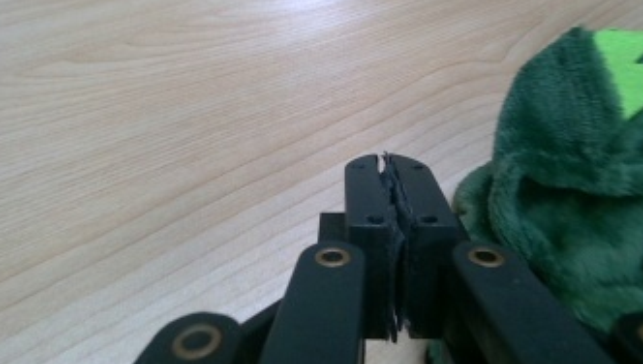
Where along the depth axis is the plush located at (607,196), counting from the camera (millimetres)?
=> 137
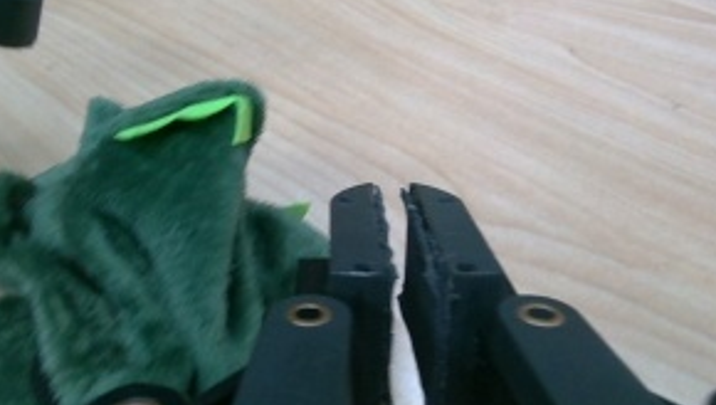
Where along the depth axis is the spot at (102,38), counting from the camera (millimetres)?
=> 350
